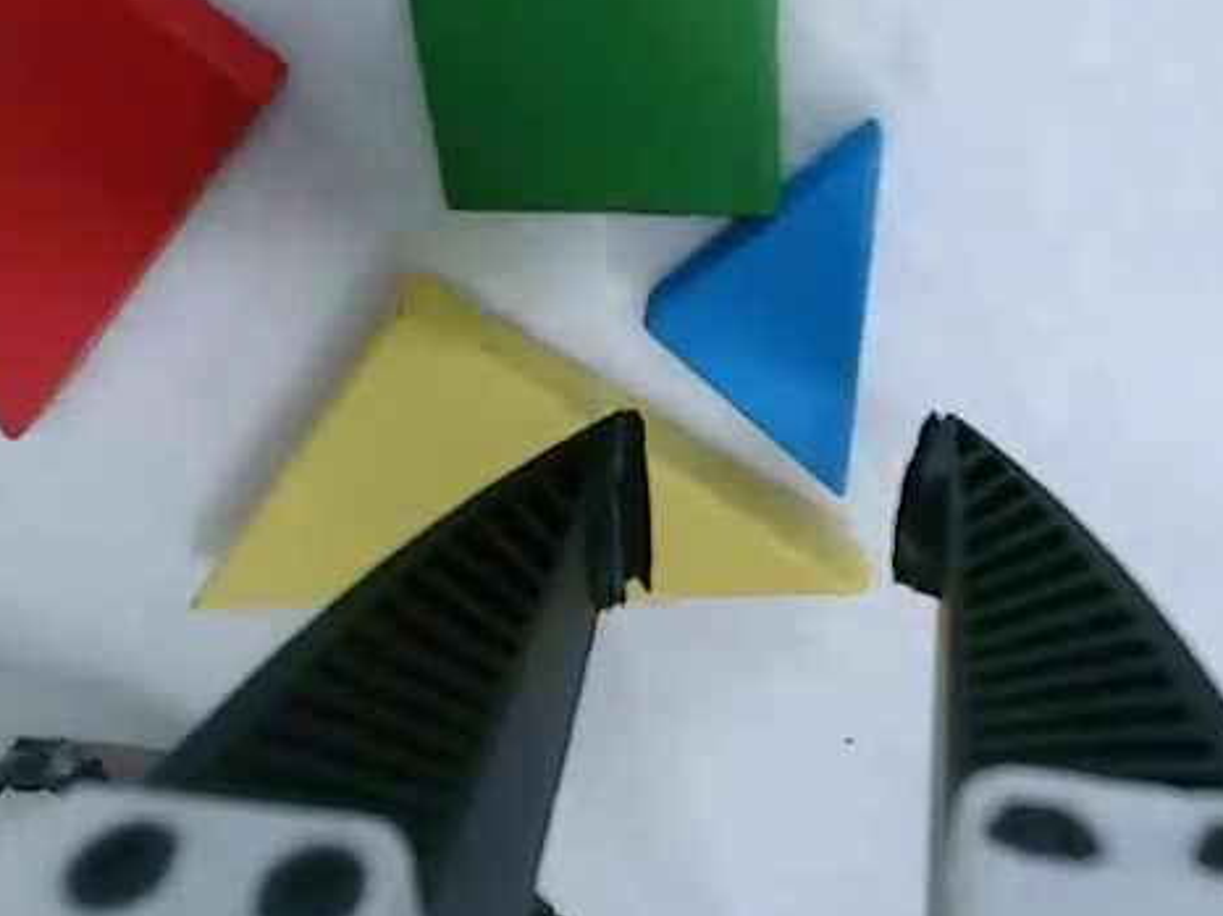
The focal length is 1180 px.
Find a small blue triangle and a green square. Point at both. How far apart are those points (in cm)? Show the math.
Small blue triangle: pixel (783, 303), depth ≈ 13.0 cm
Green square: pixel (591, 30), depth ≈ 11.5 cm
Gap across the image ≈ 3.3 cm
Depth gap = 13.0 - 11.5 = 1.5 cm
Total distance = √(gap across the image² + depth gap²) = √(3.3² + 1.5²) = 3.6 cm
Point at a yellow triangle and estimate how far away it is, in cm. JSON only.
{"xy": [468, 458], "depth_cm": 14.8}
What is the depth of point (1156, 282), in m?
0.132
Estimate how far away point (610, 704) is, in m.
0.183
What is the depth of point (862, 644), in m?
0.168
